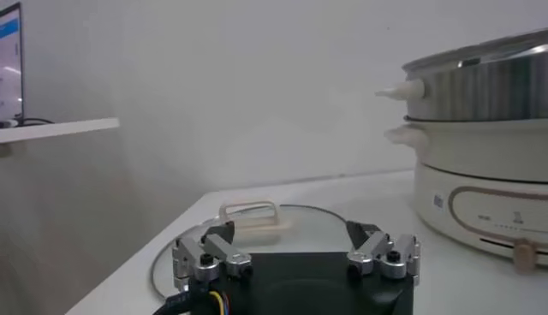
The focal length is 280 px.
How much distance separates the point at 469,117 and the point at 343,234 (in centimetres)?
21.4

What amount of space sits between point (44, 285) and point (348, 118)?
1.08 m

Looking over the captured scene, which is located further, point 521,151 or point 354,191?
point 354,191

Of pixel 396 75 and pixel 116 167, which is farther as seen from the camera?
pixel 116 167

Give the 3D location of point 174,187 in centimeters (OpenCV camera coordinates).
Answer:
(-28.0, 7.6, 76.7)

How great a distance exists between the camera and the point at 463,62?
0.901 ft

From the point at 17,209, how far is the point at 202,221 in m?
0.73

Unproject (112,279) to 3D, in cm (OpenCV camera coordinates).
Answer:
(-22.0, 16.0, 37.4)

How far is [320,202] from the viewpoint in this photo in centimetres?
54.3

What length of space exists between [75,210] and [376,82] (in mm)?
909

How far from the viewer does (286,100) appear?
679 millimetres

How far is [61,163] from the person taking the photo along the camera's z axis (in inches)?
31.58

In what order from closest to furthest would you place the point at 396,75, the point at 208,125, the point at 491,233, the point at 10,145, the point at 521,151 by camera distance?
the point at 521,151, the point at 491,233, the point at 10,145, the point at 396,75, the point at 208,125

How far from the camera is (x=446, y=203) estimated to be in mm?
325

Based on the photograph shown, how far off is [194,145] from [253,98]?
200 millimetres

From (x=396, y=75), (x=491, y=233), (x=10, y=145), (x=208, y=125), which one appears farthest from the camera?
(x=208, y=125)

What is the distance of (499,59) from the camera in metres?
0.25

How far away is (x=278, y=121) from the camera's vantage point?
69.2 centimetres

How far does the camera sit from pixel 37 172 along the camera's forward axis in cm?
82.1

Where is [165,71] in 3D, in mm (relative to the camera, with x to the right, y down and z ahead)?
(-279, -223, 704)

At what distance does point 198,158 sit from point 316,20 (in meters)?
0.44

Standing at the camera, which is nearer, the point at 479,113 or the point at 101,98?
the point at 479,113

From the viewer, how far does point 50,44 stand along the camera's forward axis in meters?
0.73
